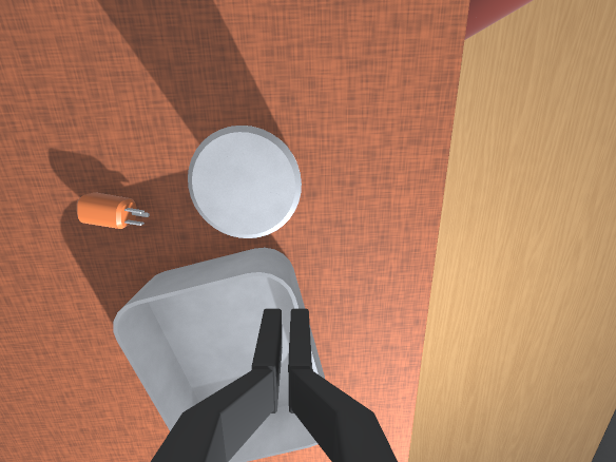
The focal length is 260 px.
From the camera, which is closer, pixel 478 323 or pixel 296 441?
pixel 296 441

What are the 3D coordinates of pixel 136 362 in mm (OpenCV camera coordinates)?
(-178, 136, 265)

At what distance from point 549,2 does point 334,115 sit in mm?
1304

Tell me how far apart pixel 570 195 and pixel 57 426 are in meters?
1.806

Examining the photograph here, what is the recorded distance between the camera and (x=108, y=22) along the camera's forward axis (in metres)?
0.220

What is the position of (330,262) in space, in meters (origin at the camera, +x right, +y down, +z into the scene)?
(0.027, 0.037, 0.310)

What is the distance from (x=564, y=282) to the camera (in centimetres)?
135.6

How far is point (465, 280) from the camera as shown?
130.7cm

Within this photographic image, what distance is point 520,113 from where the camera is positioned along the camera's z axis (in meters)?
1.074

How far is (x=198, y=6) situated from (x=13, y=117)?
20.4 cm

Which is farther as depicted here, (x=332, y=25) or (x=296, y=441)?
(x=296, y=441)

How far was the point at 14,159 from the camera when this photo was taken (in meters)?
0.247

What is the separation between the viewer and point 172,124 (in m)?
0.249

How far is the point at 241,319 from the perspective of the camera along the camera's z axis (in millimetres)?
322

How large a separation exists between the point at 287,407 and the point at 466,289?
4.137 feet

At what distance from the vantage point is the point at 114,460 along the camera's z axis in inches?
15.24
